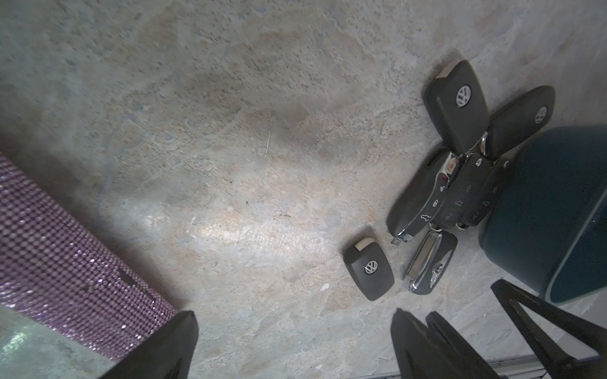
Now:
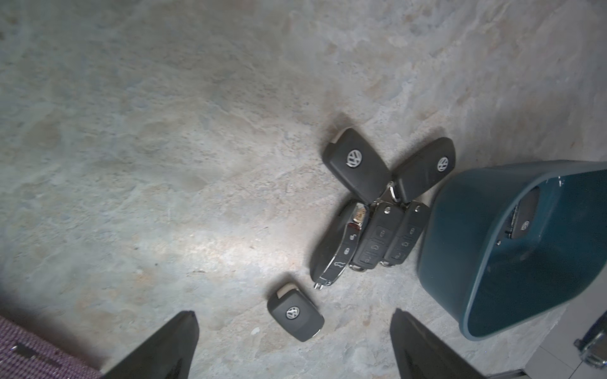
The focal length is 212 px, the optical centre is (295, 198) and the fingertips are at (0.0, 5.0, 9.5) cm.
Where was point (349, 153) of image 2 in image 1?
[460, 88]
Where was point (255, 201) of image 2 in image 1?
[350, 141]
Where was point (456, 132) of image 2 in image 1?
[551, 84]
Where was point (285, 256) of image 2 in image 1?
[366, 207]
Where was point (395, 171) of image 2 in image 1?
[491, 120]
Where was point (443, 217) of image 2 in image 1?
[529, 176]
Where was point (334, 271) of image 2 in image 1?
[418, 225]
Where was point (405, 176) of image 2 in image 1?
[500, 126]
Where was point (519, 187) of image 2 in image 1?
out of view
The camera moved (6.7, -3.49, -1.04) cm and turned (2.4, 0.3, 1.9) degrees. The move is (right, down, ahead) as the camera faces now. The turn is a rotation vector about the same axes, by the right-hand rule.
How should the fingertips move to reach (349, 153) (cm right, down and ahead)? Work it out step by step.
Match in image 1: (460, 88)
Lens distortion: small
With the camera's turn undone = (460, 88) rotated by (-2.4, -0.3, -1.9) degrees = (451, 94)
Parallax in x = 451 - 349 = 102 px
Pixels from centre = 451 - 295 = 156 px
Depth = (focal length · move right - pixels from centre · move ahead) / parallax = (212 · 6.7 - 156 · (-1.04)) / 102 = (1420.4 - (-162.24)) / 102 = 1582.64 / 102 = 15.5 cm
Right of the camera ≈ 4.0 cm
Down from the camera ≈ -3.1 cm
From the fingertips = (right, down, depth) - fingertips = (4.0, -3.1, 15.5) - (0.0, 5.0, 9.5) = (4.0, -8.1, 6.0) cm
Between the fingers? no
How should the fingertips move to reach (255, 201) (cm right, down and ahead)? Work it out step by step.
Match in image 1: (350, 141)
Lens distortion: small
With the camera's turn undone = (350, 141) rotated by (-2.4, -0.3, -1.9) degrees = (346, 149)
Parallax in x = 346 - 255 = 91 px
Pixels from centre = 346 - 295 = 51 px
Depth = (focal length · move right - pixels from centre · move ahead) / parallax = (212 · 6.7 - 51 · (-1.04)) / 91 = (1420.4 - (-53.04)) / 91 = 1473.44 / 91 = 16.2 cm
Right of the camera = (x - centre x) · depth / focal length = (255 - 295) · 16.2 / 212 = -3.1 cm
Down from the camera = (y - centre y) · depth / focal length = (201 - 198) · 16.2 / 212 = 0.2 cm
From the fingertips = (right, down, depth) - fingertips = (-3.1, 0.2, 16.2) - (0.0, 5.0, 9.5) = (-3.1, -4.8, 6.7) cm
Between the fingers? no
